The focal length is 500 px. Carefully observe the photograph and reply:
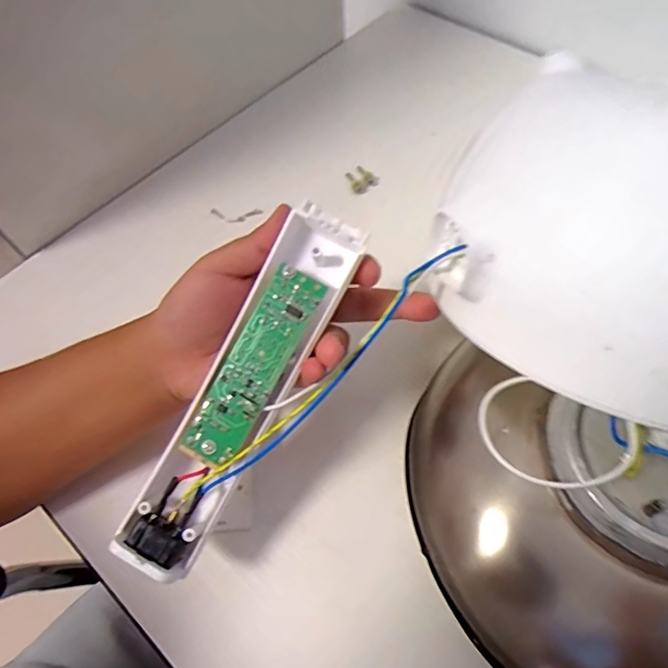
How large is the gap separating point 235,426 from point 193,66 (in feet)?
1.121

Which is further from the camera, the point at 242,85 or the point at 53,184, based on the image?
the point at 242,85

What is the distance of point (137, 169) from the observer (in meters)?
0.479

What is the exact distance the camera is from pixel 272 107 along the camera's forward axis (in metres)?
0.514

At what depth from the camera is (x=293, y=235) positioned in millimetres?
260

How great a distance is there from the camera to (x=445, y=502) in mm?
273

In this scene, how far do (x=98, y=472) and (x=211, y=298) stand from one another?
14.2 cm

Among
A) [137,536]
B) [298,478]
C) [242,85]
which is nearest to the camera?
[137,536]

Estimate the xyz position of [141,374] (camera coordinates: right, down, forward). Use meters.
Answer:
(-0.104, 0.023, 0.276)

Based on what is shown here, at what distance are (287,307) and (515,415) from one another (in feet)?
0.415

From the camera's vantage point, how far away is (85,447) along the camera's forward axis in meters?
0.287

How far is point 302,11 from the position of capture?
51.8cm

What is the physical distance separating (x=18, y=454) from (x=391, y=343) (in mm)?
224

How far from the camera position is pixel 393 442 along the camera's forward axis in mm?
315

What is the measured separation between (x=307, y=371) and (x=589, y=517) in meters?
0.144

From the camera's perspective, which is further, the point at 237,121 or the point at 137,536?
the point at 237,121

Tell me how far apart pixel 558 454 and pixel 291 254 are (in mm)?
165

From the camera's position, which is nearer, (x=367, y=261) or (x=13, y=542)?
(x=367, y=261)

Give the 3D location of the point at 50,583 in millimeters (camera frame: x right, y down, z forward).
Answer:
(-280, 247, 498)

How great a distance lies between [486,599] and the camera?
26.7cm

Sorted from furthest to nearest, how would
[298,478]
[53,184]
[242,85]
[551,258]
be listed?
[242,85] > [53,184] > [298,478] > [551,258]

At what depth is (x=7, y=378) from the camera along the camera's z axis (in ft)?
0.973

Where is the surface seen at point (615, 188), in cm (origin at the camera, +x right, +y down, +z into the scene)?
(11.4, -5.8, 19.7)
